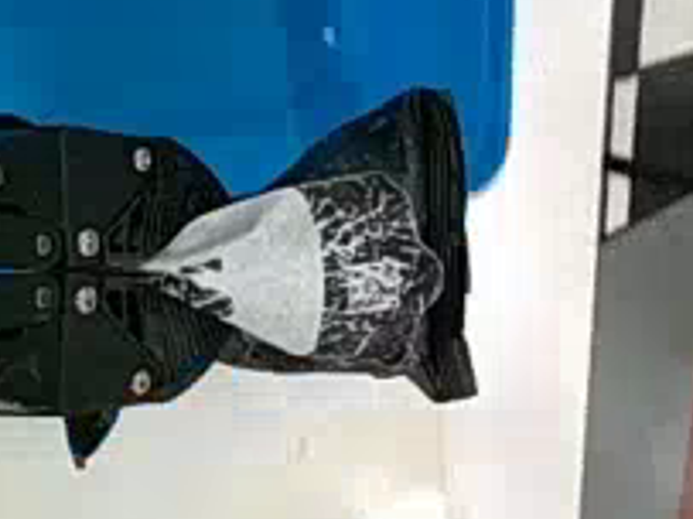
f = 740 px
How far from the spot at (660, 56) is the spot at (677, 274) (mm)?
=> 757 mm
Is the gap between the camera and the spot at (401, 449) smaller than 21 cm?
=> No
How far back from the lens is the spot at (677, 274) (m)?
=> 2.250 m
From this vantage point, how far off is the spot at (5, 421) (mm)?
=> 306 mm
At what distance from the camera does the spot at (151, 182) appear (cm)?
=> 16.9 cm
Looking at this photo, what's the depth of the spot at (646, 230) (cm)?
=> 205.1 cm
